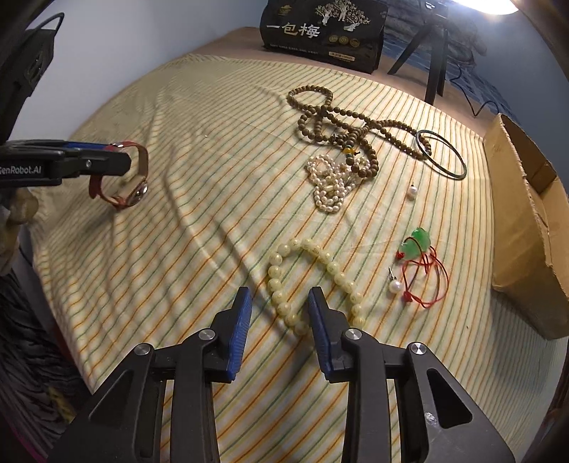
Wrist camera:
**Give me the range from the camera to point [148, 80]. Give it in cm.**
29.3 centimetres

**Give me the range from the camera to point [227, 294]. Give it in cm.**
12.5 centimetres

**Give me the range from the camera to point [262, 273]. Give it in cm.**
12.9 centimetres

